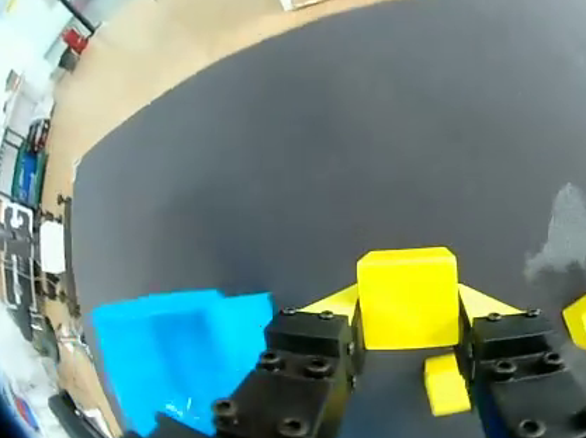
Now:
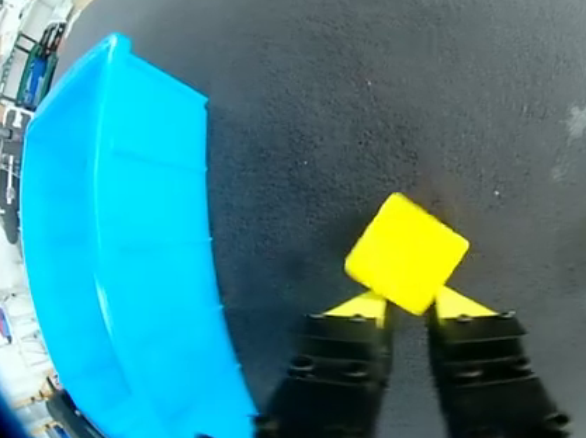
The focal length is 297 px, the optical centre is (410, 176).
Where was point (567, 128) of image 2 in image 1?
[523, 275]
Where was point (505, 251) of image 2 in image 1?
hidden
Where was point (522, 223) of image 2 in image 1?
hidden
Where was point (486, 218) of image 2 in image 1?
hidden
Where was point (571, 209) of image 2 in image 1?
hidden
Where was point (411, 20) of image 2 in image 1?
[401, 223]
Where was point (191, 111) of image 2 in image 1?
[260, 311]
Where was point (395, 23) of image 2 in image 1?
[391, 227]
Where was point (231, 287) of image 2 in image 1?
hidden
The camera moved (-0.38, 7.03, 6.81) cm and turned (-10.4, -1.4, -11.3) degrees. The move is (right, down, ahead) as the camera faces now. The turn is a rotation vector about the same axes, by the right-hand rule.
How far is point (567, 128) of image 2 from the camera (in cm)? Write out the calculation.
Match in image 1: (523, 275)
Lens distortion: too large to triangulate
Estimated depth ≈ 12.4 cm
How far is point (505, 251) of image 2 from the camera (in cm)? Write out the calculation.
Match in image 1: hidden, so can't triangulate
Estimated depth ≈ 11.9 cm
